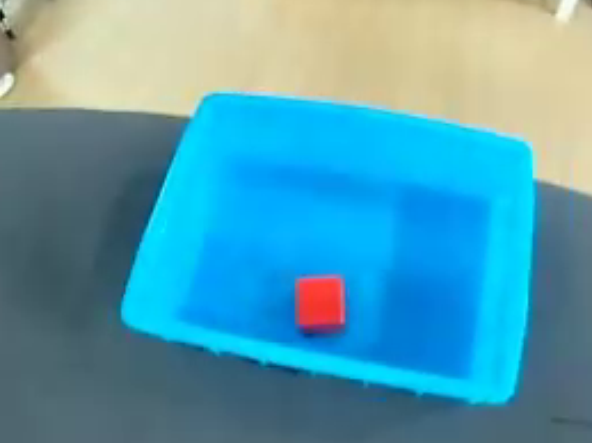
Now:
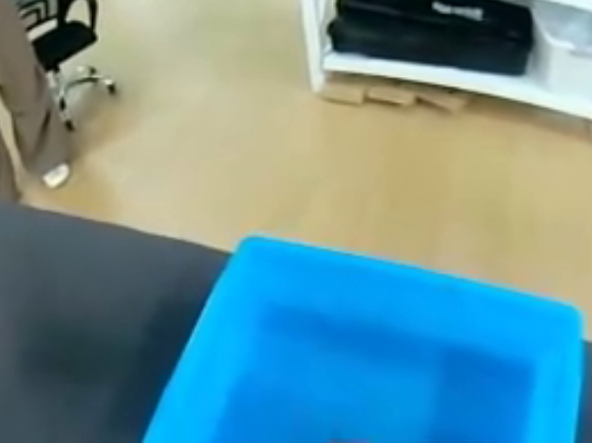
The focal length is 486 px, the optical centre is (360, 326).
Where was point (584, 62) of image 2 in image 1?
out of view
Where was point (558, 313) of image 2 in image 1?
[512, 150]
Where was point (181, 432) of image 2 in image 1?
[160, 282]
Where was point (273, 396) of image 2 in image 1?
[243, 242]
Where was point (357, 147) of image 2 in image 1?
[305, 18]
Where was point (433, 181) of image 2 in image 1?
[384, 47]
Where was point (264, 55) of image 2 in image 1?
out of view
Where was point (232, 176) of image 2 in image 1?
[179, 58]
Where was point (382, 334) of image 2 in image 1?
[343, 176]
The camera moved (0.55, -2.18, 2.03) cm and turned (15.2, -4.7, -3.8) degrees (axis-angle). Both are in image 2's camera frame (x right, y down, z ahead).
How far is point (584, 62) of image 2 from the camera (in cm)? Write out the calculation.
Match in image 1: out of view, so can't triangulate
Estimated depth ≈ 126.5 cm
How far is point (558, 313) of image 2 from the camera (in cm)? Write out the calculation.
Match in image 1: (512, 150)
Lens distortion: too large to triangulate
Estimated depth ≈ 27.7 cm
